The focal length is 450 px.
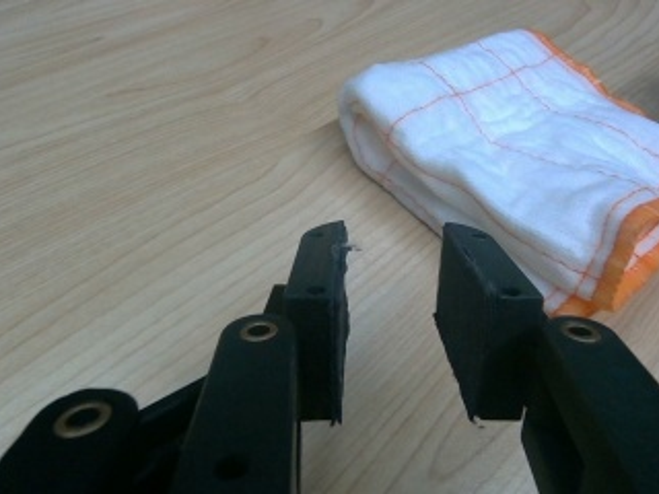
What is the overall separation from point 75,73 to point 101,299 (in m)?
0.151

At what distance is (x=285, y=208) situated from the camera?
7.21 inches

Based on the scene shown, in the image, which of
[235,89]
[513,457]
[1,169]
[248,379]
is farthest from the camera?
[235,89]

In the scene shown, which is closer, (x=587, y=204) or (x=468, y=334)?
(x=468, y=334)

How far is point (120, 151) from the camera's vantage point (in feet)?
0.666

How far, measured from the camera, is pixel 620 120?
18.7 centimetres

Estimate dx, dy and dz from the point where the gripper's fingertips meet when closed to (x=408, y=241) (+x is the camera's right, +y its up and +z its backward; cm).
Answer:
(1.6, 1.0, -6.1)

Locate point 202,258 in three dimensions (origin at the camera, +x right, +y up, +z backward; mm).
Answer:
(-47, -4, -168)

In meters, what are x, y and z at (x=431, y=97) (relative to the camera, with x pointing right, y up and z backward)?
(0.042, 0.061, -0.181)

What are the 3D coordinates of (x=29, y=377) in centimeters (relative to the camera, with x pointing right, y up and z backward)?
(-9.0, -4.0, -13.9)

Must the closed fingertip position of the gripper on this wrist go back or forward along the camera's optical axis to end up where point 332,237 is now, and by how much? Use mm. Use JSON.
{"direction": "back", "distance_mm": 18}

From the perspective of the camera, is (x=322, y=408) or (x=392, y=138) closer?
(x=322, y=408)

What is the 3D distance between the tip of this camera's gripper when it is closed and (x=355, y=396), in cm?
4.5

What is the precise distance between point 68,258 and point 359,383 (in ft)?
0.375

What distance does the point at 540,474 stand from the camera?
6.7cm

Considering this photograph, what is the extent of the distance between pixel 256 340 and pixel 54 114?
0.678 feet

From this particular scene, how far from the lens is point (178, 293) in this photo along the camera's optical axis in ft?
0.519

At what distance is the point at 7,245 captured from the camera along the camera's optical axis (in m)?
0.170

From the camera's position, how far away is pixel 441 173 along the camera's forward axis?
0.532 feet

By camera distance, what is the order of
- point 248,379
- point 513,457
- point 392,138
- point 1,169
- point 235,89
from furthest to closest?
1. point 235,89
2. point 1,169
3. point 392,138
4. point 513,457
5. point 248,379

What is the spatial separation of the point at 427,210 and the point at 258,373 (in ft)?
0.415

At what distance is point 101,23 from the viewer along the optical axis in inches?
10.94

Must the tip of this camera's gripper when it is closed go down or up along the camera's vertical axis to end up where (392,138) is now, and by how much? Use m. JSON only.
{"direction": "up", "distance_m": 0.049}

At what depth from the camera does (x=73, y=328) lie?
150mm

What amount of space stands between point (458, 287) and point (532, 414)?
2.6 cm

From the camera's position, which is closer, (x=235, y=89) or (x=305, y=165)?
(x=305, y=165)

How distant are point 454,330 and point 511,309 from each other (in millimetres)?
19
